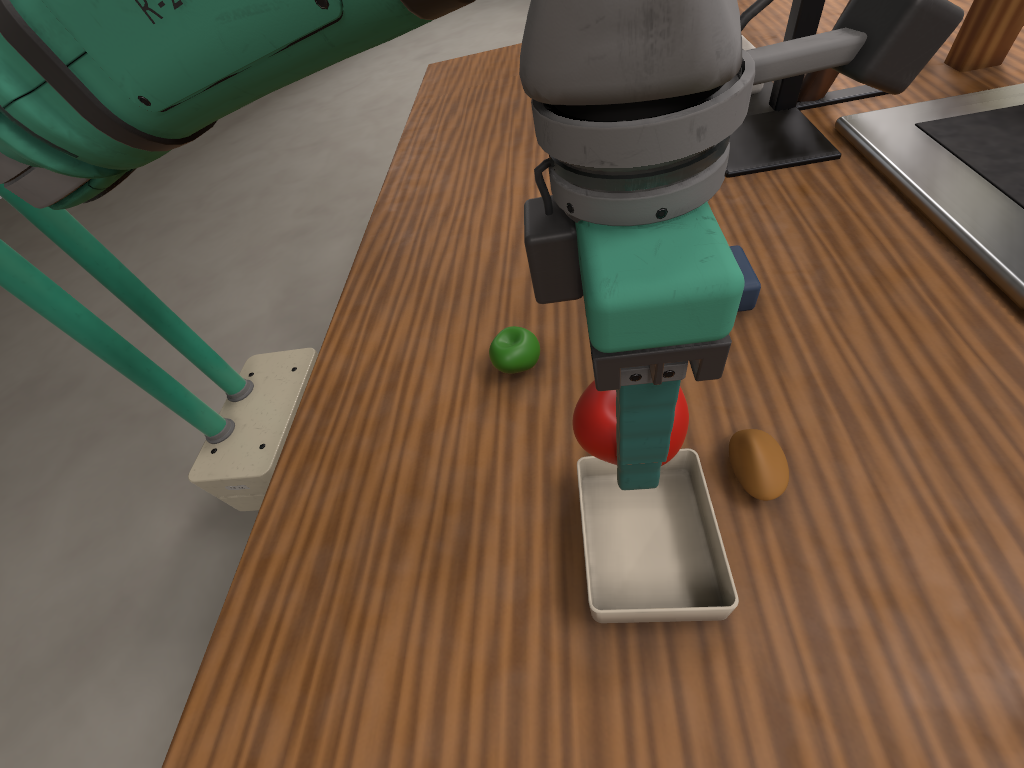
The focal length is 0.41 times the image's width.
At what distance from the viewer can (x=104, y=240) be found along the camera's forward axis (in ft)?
10.584

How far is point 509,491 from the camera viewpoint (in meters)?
0.546

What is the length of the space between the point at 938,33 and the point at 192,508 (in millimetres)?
2025

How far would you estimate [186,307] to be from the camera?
2.450 metres

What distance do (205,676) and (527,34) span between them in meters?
0.640

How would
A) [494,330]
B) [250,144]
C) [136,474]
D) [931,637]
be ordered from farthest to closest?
[250,144] > [136,474] > [494,330] > [931,637]

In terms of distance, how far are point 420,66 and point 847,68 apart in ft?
17.420

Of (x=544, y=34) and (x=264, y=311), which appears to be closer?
(x=544, y=34)

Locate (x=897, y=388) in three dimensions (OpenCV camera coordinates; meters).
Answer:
(0.462, 0.005, 0.533)

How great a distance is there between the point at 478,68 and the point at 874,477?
169.5 centimetres

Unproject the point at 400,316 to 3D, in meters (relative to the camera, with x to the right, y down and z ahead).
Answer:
(-0.199, -0.121, 0.795)

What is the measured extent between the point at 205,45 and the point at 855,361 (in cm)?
68.8

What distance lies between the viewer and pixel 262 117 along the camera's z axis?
4336 millimetres

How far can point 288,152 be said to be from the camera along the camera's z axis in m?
3.618

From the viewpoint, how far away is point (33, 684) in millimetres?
1316

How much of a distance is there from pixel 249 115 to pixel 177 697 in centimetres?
510.7

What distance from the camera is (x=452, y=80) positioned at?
60.23 inches

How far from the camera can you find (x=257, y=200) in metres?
3.150

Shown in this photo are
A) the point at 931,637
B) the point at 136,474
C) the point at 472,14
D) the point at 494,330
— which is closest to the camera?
the point at 931,637

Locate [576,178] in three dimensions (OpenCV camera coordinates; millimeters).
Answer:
(22, -69, 150)

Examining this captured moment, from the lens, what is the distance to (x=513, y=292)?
77.6cm

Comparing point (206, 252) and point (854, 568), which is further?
point (206, 252)

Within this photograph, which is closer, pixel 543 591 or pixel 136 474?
pixel 543 591
